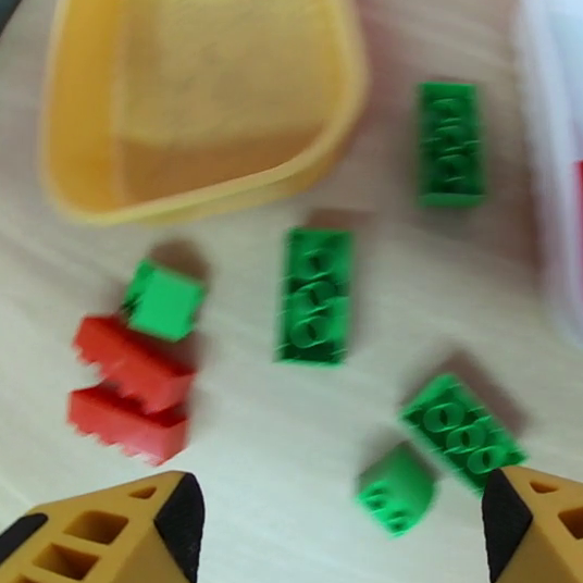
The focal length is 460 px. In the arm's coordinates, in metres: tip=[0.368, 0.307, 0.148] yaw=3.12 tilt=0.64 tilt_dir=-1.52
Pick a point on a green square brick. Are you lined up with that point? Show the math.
Green square brick: at (396, 491)
Spot straight below the gripper: (355, 409)
Offset right in the picture: about 0.020 m
Offset up in the picture: about -0.037 m
Picture right, in the arm's axes = (cos(yaw), sin(yaw)) = (cos(3.12), sin(3.12)) = (-1.000, 0.022)
Picture up, in the arm's axes = (-sin(yaw), cos(yaw)) = (-0.022, -1.000)
Move = offset right * picture right + offset up * picture up = 0.020 * (-1.000, 0.022) + (-0.037) * (-0.022, -1.000) = (-0.019, 0.037) m
Goal = tip + move = (0.368, 0.307) + (-0.019, 0.037) = (0.349, 0.344) m
Length of the move = sqrt((-0.019)^2 + 0.037^2) = 0.042 m
Lined up (within 0.02 m)? 0.042 >= 0.02, so no
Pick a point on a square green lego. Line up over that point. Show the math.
Square green lego: at (163, 300)
Spot straight below the gripper: (355, 409)
Offset right in the picture: about -0.093 m
Offset up in the picture: about 0.055 m
Picture right, in the arm's axes = (cos(yaw), sin(yaw)) = (cos(3.12), sin(3.12)) = (-1.000, 0.022)
Picture up, in the arm's axes = (-sin(yaw), cos(yaw)) = (-0.022, -1.000)
Move = offset right * picture right + offset up * picture up = -0.093 * (-1.000, 0.022) + 0.055 * (-0.022, -1.000) = (0.092, -0.057) m
Goal = tip + move = (0.368, 0.307) + (0.092, -0.057) = (0.460, 0.250) m
Length of the move = sqrt(0.092^2 + (-0.057)^2) = 0.108 m
Lined up to begin with (within 0.02 m)? 0.108 >= 0.02, so no
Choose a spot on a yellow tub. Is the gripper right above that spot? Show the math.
Yellow tub: at (208, 65)
Spot straight below the gripper: (355, 409)
Offset right in the picture: about -0.085 m
Offset up in the picture: about 0.199 m
Picture right, in the arm's axes = (cos(yaw), sin(yaw)) = (cos(3.12), sin(3.12)) = (-1.000, 0.022)
Picture up, in the arm's axes = (-sin(yaw), cos(yaw)) = (-0.022, -1.000)
Move = offset right * picture right + offset up * picture up = -0.085 * (-1.000, 0.022) + 0.199 * (-0.022, -1.000) = (0.081, -0.201) m
Goal = tip + move = (0.368, 0.307) + (0.081, -0.201) = (0.449, 0.106) m
Length of the move = sqrt(0.081^2 + (-0.201)^2) = 0.217 m
Lined up (within 0.02 m)? 0.217 >= 0.02, so no
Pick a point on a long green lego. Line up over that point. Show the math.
Long green lego: at (444, 414)
Spot straight below the gripper: (355, 409)
Offset right in the picture: about 0.043 m
Offset up in the picture: about -0.001 m
Picture right, in the arm's axes = (cos(yaw), sin(yaw)) = (cos(3.12), sin(3.12)) = (-1.000, 0.022)
Picture up, in the arm's axes = (-sin(yaw), cos(yaw)) = (-0.022, -1.000)
Move = offset right * picture right + offset up * picture up = 0.043 * (-1.000, 0.022) + (-0.001) * (-0.022, -1.000) = (-0.043, 0.002) m
Goal = tip + move = (0.368, 0.307) + (-0.043, 0.002) = (0.325, 0.309) m
Length of the move = sqrt((-0.043)^2 + 0.002^2) = 0.043 m
Lined up to begin with (within 0.02 m)? 0.043 >= 0.02, so no
